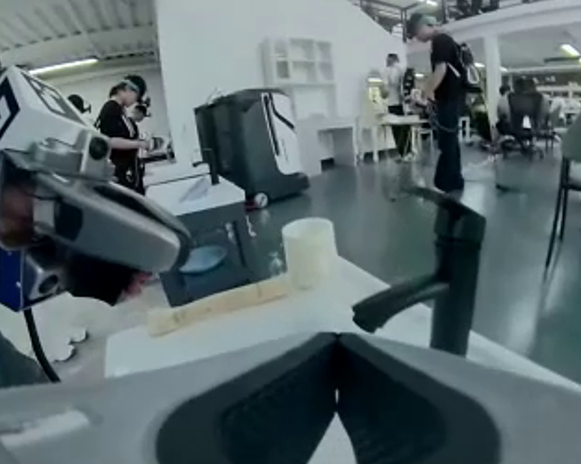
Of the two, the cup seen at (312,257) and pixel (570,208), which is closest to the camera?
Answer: cup seen at (312,257)
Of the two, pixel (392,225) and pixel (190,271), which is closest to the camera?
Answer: pixel (190,271)
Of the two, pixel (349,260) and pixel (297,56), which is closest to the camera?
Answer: pixel (349,260)
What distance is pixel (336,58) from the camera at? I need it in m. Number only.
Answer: 3.73
